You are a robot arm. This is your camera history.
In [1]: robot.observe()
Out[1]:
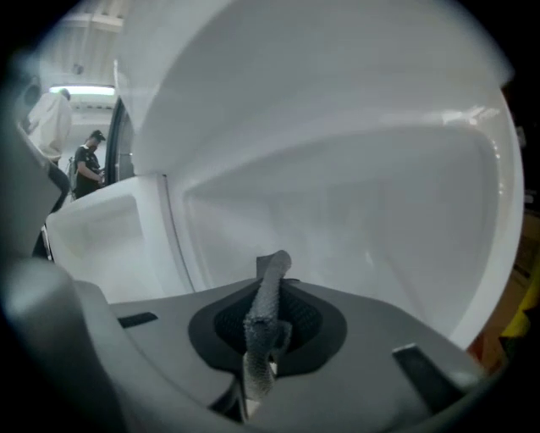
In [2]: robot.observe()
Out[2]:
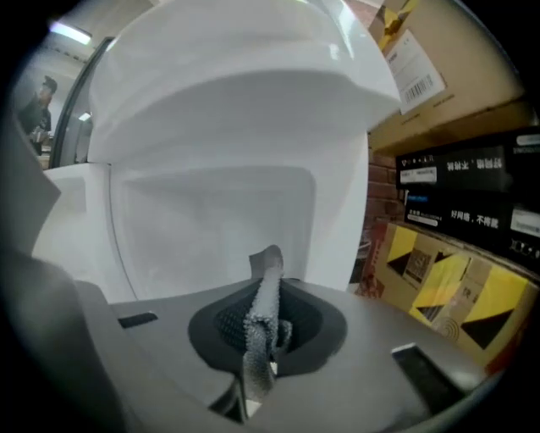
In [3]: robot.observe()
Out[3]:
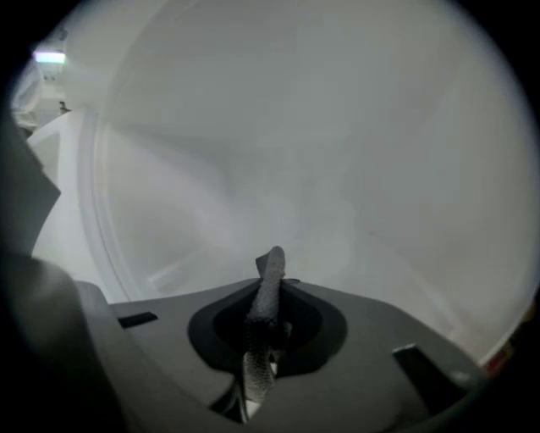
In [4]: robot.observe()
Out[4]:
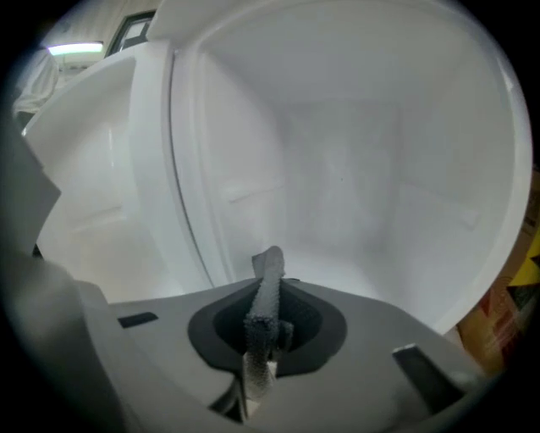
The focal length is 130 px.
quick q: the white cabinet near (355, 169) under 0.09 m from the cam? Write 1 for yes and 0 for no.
0
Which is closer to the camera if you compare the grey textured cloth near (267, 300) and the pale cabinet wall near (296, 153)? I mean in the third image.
the grey textured cloth
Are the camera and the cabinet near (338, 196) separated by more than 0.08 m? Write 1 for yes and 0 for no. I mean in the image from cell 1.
1
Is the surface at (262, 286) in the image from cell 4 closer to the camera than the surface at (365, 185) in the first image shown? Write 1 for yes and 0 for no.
1
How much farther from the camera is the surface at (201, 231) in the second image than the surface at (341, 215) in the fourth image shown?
0.061 m
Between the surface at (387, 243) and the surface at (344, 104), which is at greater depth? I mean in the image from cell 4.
the surface at (387, 243)
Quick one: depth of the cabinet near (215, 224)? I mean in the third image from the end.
approximately 0.260 m
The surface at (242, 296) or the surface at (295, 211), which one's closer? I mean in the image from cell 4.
the surface at (242, 296)
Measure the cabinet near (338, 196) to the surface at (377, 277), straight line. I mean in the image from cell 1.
approximately 0.164 m
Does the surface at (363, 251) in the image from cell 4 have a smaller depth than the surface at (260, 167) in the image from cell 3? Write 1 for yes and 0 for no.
0
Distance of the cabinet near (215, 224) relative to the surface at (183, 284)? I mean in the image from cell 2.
approximately 0.150 m
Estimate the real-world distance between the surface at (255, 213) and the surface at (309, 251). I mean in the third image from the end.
approximately 0.182 m
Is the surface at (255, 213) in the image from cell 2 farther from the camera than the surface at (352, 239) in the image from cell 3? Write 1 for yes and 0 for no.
1
